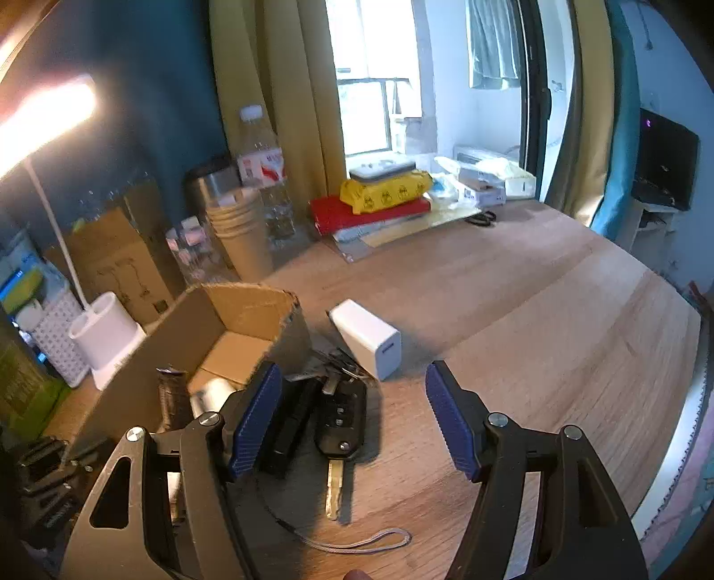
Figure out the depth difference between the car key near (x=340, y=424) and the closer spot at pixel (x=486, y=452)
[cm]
The car key near (x=340, y=424) is 11.7 cm farther back.
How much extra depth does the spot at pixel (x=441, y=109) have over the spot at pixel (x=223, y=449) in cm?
I'd say 177.0 cm.
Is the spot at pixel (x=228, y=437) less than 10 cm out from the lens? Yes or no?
yes
